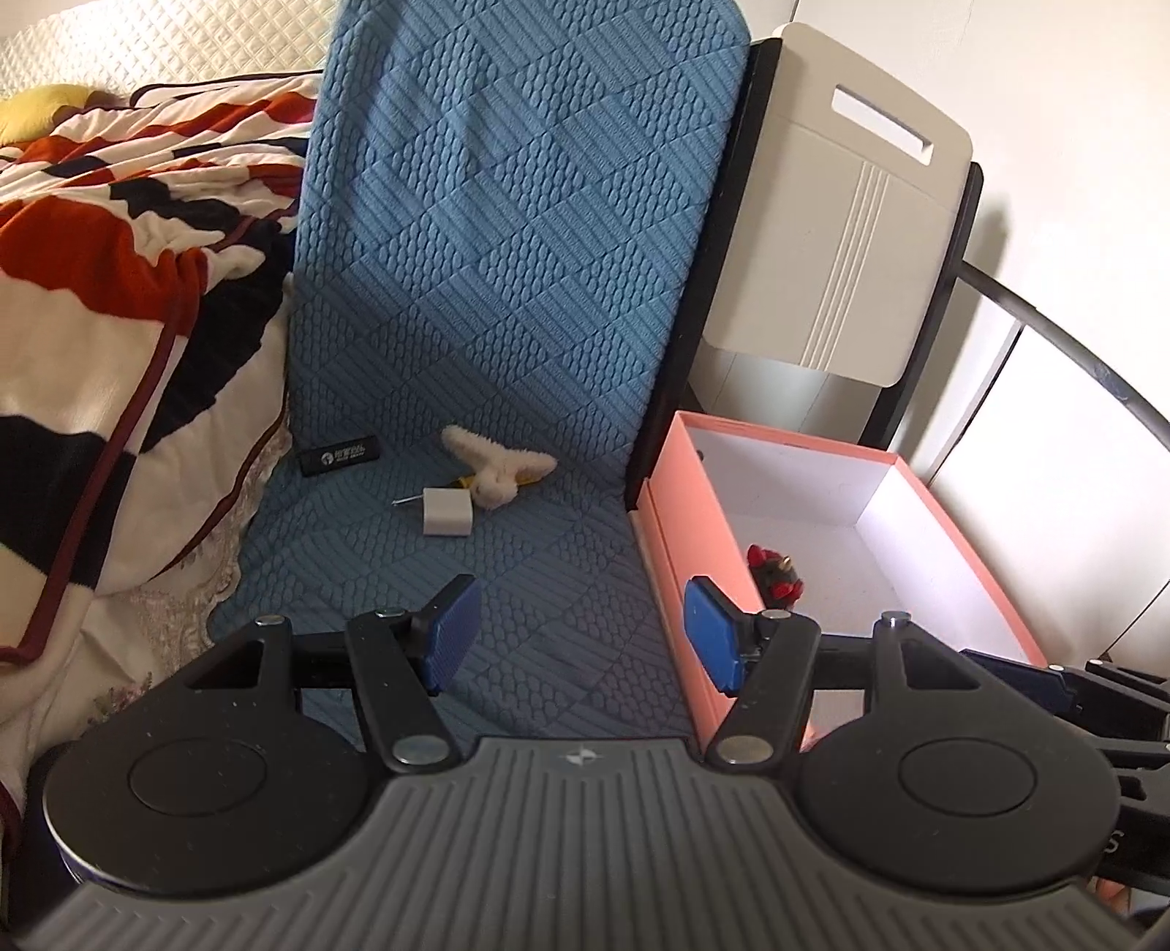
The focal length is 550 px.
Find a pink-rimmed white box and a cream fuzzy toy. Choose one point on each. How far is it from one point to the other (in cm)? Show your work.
Pink-rimmed white box: pixel (871, 543), depth ≈ 60.1 cm
Cream fuzzy toy: pixel (502, 470), depth ≈ 49.3 cm
Gap across the image ≈ 43.6 cm
Depth gap = 60.1 - 49.3 = 10.8 cm
Distance = √(gap across the image² + depth gap²) = √(43.6² + 10.8²) = 44.9 cm
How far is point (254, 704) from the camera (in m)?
0.06
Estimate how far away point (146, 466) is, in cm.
24.7
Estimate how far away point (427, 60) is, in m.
0.34
